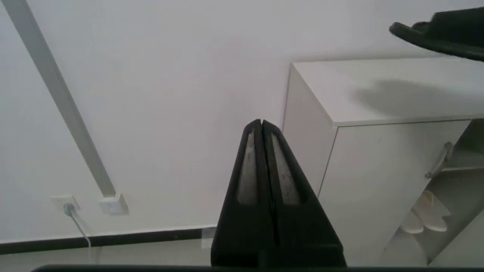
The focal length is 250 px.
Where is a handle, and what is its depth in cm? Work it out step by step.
Location: (446, 154)
Opposite edges: (430, 178), (452, 143)
Span in the image = sqrt((452 - 430)^2 + (178 - 143)^2) = 41 px
Real span ≈ 8.1 cm
Distance = focal length * real span / span in the image = 250 * 8.1 / 41 = 49.4 cm
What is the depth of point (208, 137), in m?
0.72
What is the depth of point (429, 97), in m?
0.45
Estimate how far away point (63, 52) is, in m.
0.55
